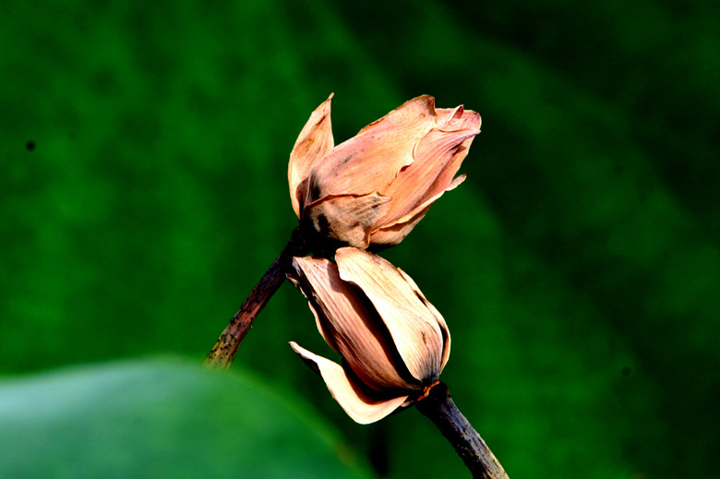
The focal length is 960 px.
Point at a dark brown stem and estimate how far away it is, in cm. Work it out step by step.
Position in the image: (255, 305)
Edge pixels: (212, 366), (301, 235)
Apparent size = sqrt((301 - 212)^2 + (366 - 235)^2) = 158 px
Actual size: about 7.2 cm
Depth = focal length * actual size / apparent size = 960 * 7.2 / 158 = 43.7 cm
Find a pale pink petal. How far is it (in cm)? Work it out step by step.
Position in the image: (396, 310)
Edge pixels: (349, 247), (439, 371)
Apparent size = sqrt((439 - 349)^2 + (371 - 247)^2) = 153 px
Actual size: about 6.7 cm
Depth = focal length * actual size / apparent size = 960 * 6.7 / 153 = 42.0 cm
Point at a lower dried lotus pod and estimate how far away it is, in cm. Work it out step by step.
Position in the image: (372, 332)
Edge pixels: (335, 255), (411, 402)
Apparent size = sqrt((411 - 335)^2 + (402 - 255)^2) = 165 px
Actual size: about 7.3 cm
Depth = focal length * actual size / apparent size = 960 * 7.3 / 165 = 42.5 cm
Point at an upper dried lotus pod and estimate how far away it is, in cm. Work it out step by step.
Position in the image: (378, 171)
Edge pixels: (294, 208), (478, 126)
Apparent size = sqrt((478 - 294)^2 + (208 - 126)^2) = 201 px
Actual size: about 9.1 cm
Depth = focal length * actual size / apparent size = 960 * 9.1 / 201 = 43.5 cm
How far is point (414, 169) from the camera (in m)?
0.431
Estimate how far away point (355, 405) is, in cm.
42.0
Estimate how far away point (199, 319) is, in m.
0.546
